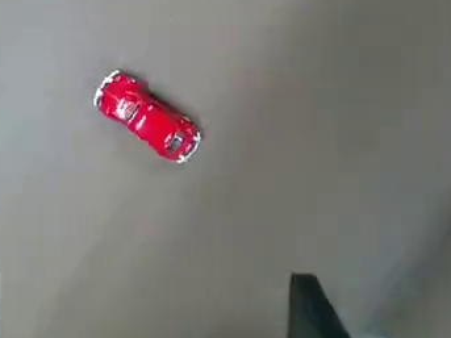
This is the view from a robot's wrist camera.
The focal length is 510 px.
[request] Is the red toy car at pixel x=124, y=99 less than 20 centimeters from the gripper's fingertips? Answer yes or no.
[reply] No.
